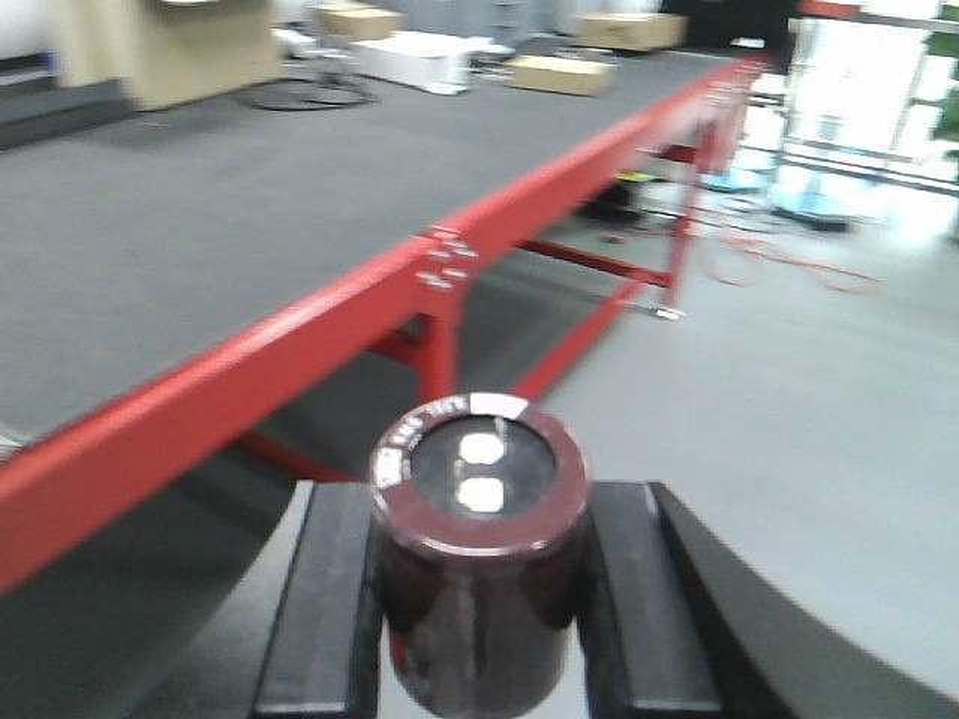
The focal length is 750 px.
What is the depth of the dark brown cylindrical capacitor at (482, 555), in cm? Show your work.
True size ≈ 2.5 cm
Edges: (381, 567), (581, 545)
Size in pixels = √((581 - 381)² + (567 - 545)²) = 201 px
Distance from the camera = focal length · true size / size in pixels = 750 · 2.5 / 201 = 9.3 cm
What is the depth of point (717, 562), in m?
0.090
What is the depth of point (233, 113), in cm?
120.0
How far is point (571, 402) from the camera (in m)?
2.150
